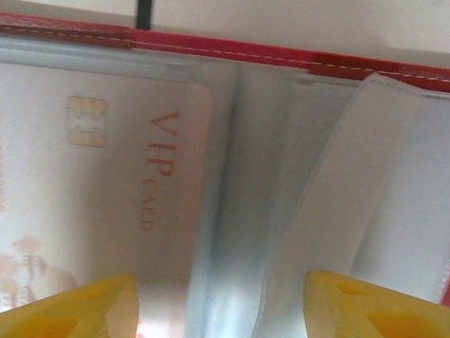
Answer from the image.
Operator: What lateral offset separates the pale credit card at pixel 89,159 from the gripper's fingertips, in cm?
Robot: left by 3.2cm
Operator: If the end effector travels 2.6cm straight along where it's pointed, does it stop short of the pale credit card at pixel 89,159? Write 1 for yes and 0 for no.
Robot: 0
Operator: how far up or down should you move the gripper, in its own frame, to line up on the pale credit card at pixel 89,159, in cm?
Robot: up by 3.1cm
